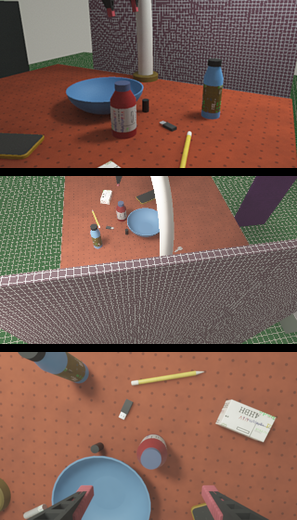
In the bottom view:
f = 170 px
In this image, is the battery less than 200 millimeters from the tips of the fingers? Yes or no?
No.

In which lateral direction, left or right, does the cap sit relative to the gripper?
Left.

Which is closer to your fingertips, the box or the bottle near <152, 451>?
The bottle.

